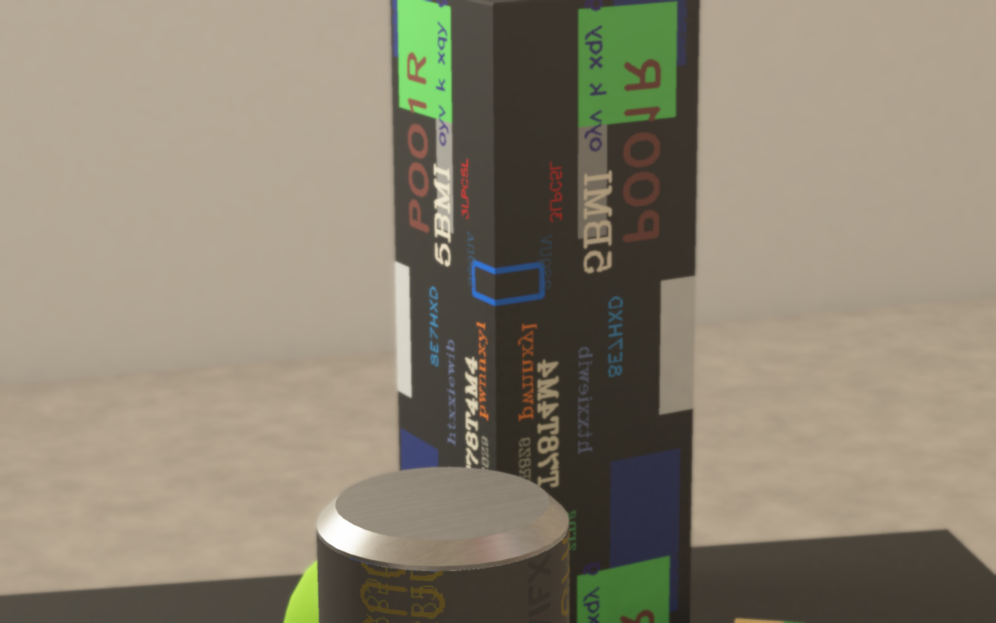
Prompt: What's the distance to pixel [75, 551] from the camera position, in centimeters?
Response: 265.9 centimeters.

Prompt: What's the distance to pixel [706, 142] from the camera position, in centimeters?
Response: 357.3 centimeters.

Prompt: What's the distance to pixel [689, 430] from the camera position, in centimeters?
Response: 71.3 centimeters.

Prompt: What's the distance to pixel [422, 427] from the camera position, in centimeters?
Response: 72.0 centimeters.

